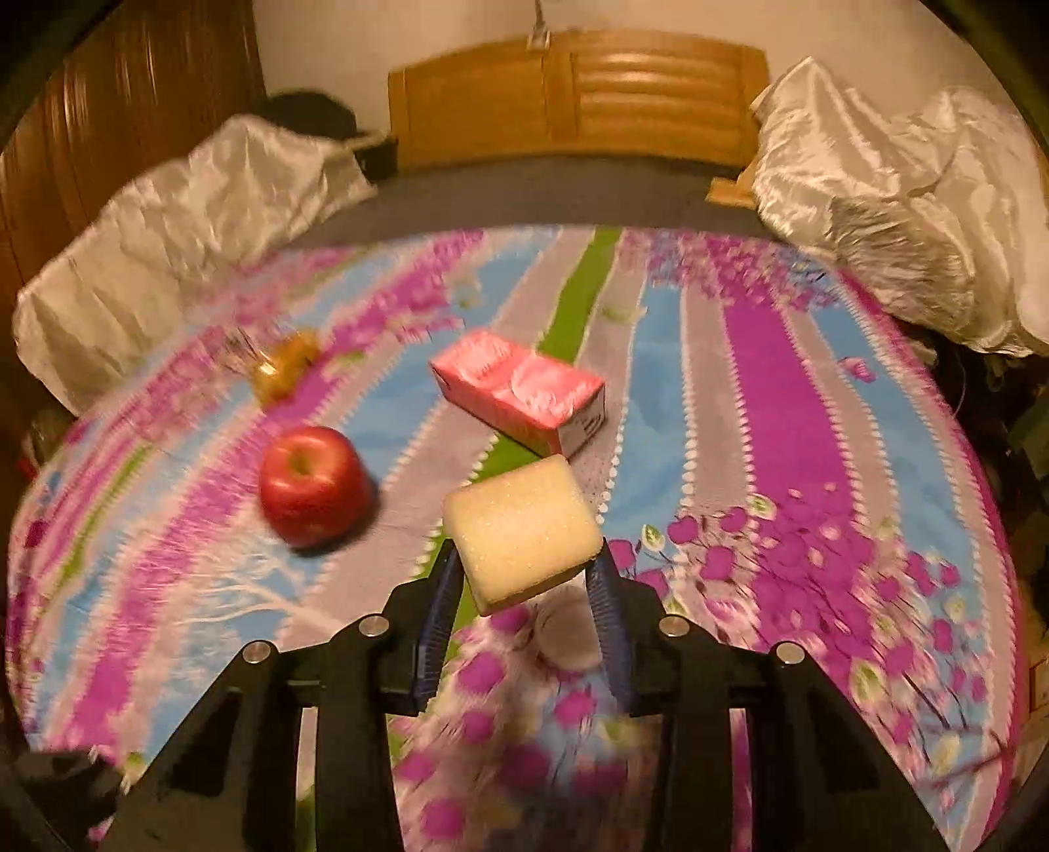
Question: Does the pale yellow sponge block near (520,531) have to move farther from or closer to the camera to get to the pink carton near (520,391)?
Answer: farther

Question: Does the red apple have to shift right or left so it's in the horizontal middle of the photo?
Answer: right

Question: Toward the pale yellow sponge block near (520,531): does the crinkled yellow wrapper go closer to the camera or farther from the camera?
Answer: closer

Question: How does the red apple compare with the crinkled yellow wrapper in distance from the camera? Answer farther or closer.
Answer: closer

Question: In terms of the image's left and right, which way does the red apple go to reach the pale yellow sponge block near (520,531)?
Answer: right

